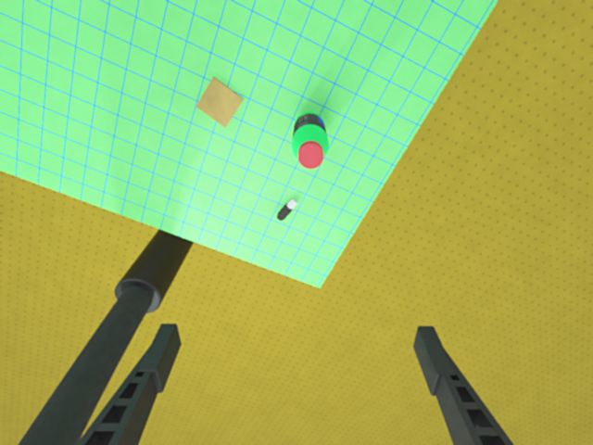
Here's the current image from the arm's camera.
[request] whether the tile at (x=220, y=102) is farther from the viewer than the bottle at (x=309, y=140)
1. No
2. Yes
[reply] 2
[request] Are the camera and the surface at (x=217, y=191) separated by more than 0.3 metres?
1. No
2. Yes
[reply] 2
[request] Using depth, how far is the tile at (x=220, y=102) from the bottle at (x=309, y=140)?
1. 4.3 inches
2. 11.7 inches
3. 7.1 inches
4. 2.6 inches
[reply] 3
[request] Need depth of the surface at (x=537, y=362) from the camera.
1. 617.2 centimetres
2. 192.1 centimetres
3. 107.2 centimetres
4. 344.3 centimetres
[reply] 2
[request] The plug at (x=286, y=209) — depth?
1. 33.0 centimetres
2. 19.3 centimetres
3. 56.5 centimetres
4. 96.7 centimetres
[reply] 3
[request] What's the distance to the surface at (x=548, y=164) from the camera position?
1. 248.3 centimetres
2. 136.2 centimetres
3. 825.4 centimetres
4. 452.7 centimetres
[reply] 2
